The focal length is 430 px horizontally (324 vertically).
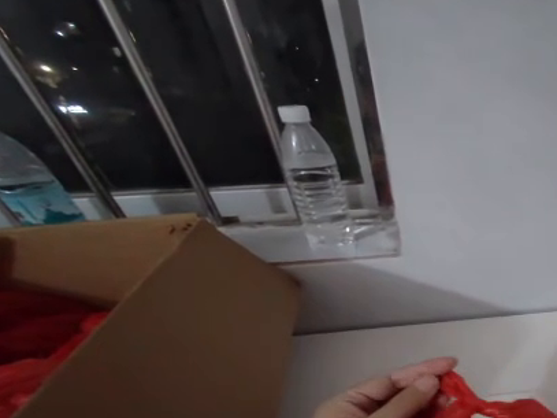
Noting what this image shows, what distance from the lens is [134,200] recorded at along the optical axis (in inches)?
36.00

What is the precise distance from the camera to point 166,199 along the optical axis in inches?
35.38

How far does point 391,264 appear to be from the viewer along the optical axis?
598 mm

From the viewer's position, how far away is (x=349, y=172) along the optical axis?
817 mm

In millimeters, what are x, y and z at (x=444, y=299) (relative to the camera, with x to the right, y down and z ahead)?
(213, 159, 583)

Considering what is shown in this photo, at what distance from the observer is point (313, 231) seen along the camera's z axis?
67.1 cm

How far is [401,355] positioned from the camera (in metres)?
0.599

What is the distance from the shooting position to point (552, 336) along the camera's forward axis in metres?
0.522

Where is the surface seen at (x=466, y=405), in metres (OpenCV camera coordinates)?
(0.095, 0.148, 0.213)

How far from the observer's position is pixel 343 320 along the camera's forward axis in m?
0.640

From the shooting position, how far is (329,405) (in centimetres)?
25.5

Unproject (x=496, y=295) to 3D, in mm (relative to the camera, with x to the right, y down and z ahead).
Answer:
(287, 151, 562)
